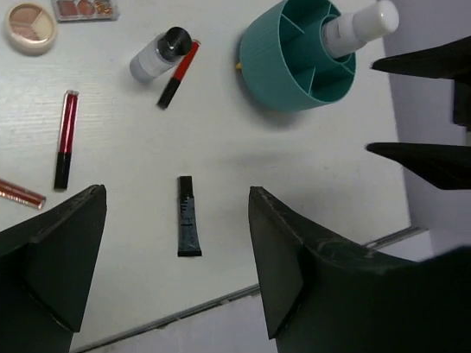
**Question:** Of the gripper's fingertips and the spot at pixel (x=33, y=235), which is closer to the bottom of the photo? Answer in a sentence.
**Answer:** The spot at pixel (x=33, y=235) is nearer the bottom of the photo than the gripper's fingertips.

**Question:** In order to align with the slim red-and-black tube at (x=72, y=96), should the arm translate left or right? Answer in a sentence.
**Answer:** Aligning the TCP with the slim red-and-black tube at (x=72, y=96) requires a shift to the left.

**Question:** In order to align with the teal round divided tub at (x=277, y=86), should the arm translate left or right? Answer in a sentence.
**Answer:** Aligning the TCP with the teal round divided tub requires a shift to the right.

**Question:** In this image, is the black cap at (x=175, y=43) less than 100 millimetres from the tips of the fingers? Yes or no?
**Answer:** no

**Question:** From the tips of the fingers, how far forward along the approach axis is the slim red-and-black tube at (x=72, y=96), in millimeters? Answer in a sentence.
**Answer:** The gripper's remaining advance to be level with the slim red-and-black tube at (x=72, y=96) is 192 millimetres.

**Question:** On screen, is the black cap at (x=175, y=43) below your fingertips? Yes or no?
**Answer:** No.

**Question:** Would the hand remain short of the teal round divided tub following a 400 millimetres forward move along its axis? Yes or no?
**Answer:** no

